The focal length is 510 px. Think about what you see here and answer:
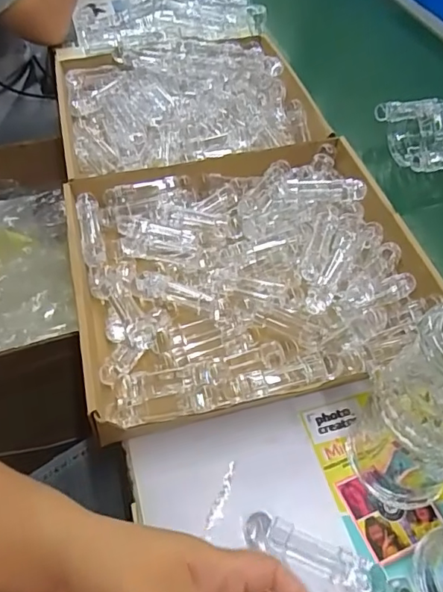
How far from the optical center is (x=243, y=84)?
69.5cm

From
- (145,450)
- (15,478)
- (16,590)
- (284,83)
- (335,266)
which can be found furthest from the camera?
(284,83)

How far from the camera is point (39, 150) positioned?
83.4cm

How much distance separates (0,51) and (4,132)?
0.141 meters

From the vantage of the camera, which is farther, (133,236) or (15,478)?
(133,236)

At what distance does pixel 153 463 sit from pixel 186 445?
0.029 m

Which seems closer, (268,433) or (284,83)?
(268,433)

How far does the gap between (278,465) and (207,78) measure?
1.609 feet

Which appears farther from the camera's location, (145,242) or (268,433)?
(145,242)

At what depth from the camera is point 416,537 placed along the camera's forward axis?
0.375 metres

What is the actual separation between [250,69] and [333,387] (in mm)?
465

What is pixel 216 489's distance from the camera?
1.302ft

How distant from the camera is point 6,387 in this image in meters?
0.605

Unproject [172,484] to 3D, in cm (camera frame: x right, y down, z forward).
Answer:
(-3.8, 14.5, 40.0)

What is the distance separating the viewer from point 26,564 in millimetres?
272

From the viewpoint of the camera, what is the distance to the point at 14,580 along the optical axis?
0.926 ft

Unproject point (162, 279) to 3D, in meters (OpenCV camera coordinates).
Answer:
(-0.054, -0.015, 0.475)

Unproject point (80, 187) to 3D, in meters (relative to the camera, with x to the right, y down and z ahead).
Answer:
(-0.150, -0.116, 0.541)

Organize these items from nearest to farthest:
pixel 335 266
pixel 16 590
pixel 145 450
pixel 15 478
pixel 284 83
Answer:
pixel 16 590 → pixel 15 478 → pixel 145 450 → pixel 335 266 → pixel 284 83

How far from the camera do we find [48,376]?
615mm

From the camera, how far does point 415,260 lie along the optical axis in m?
0.492

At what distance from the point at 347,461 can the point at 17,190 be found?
0.706 meters

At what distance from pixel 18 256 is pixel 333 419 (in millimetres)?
584
